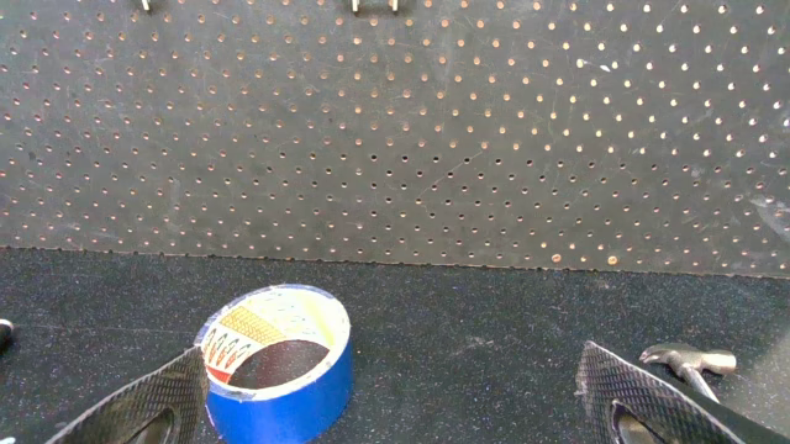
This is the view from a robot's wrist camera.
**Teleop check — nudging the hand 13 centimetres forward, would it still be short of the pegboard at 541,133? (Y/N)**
Y.

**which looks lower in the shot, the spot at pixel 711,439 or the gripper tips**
The spot at pixel 711,439.

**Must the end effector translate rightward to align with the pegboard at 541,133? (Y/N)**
Y.

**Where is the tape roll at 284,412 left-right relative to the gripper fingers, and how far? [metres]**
Left 0.059 metres.

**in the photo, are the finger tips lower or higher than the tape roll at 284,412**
Higher.

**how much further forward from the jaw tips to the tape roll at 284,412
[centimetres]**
6.6 centimetres.

